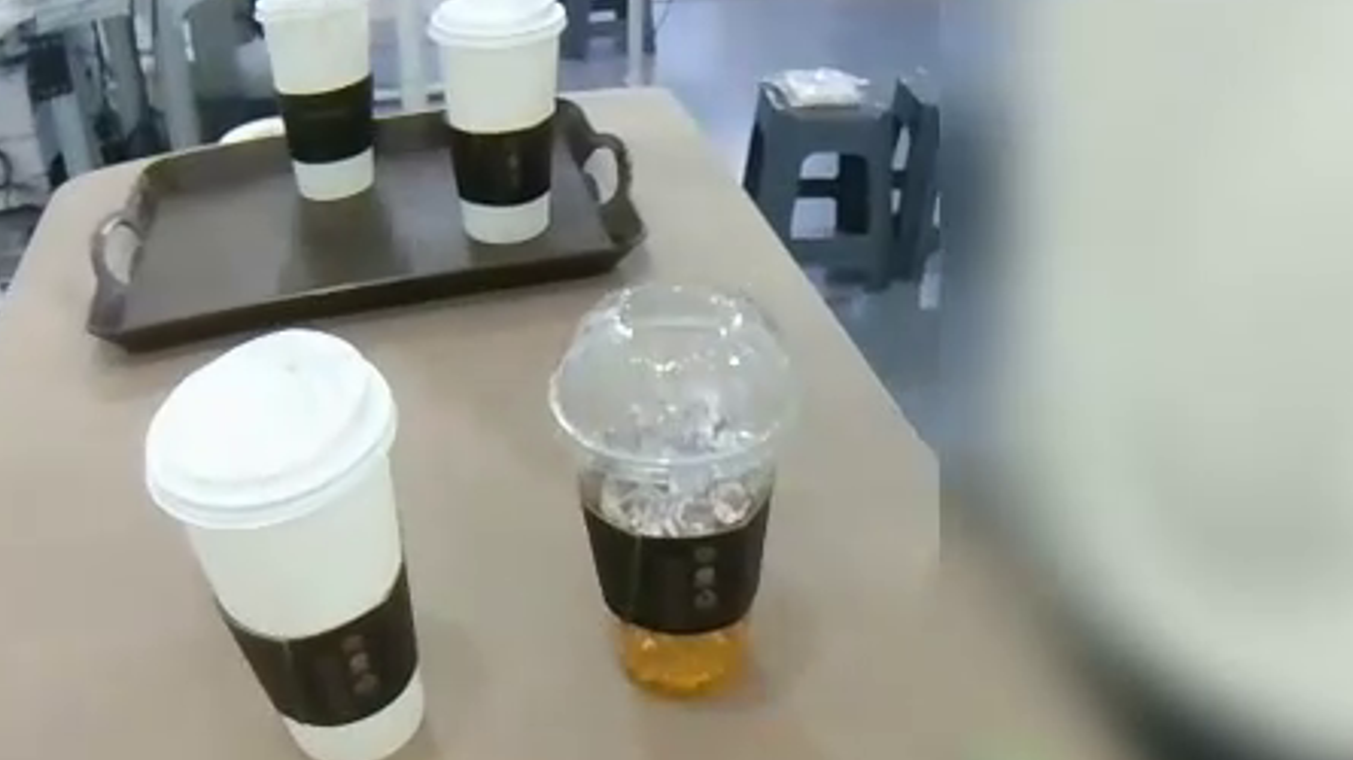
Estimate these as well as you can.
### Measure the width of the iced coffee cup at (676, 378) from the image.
0.071 m

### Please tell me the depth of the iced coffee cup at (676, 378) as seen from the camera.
0.371 m

